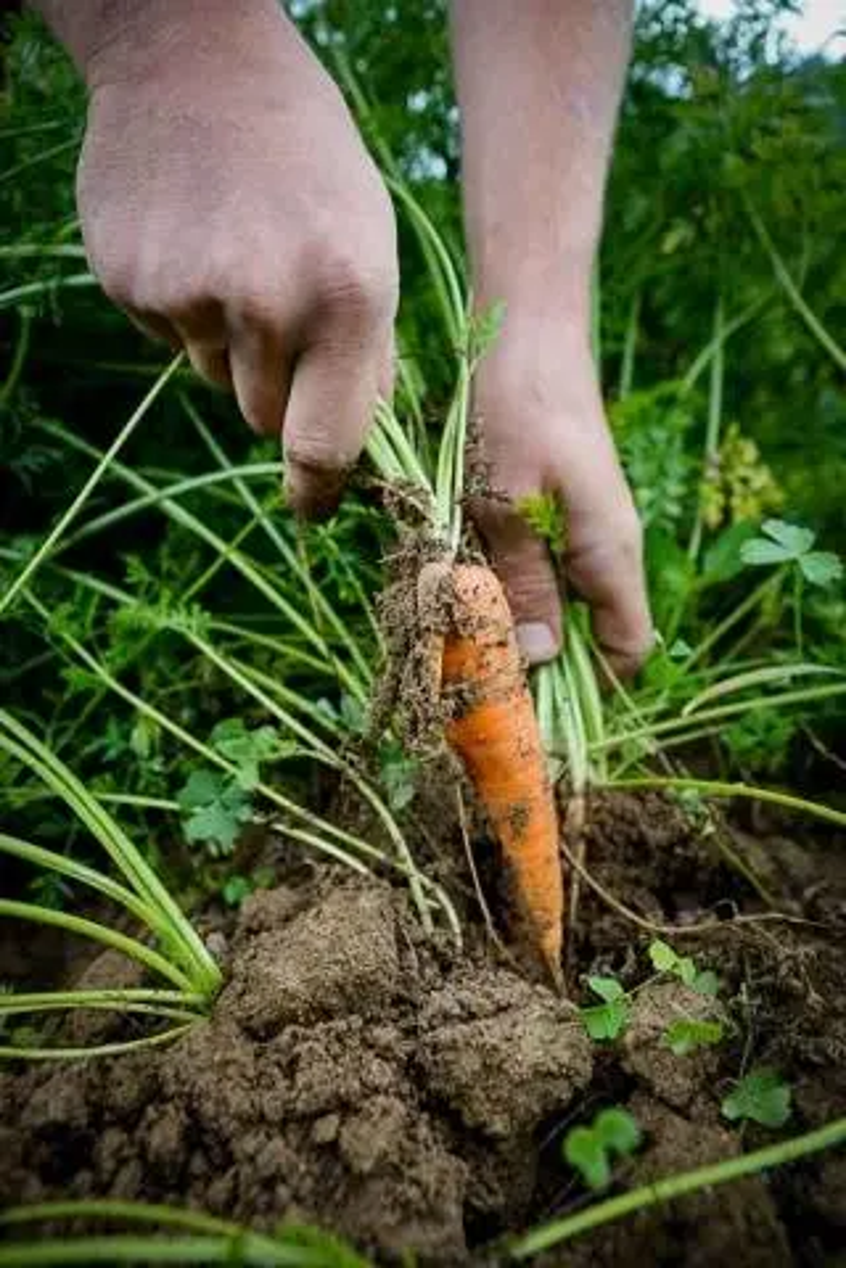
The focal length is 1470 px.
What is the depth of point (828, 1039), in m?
0.477
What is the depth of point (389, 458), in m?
0.540
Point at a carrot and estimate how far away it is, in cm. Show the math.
Position in the image: (503, 743)
Edges: (461, 563), (561, 981)
Size in the image = sqrt((561 - 461)^2 + (981 - 563)^2) = 430 px
Actual size ≈ 16.0 cm
Distance = focal length * actual size / size in the image = 1470 * 16.0 / 430 = 54.7 cm
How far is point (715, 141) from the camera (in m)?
0.656
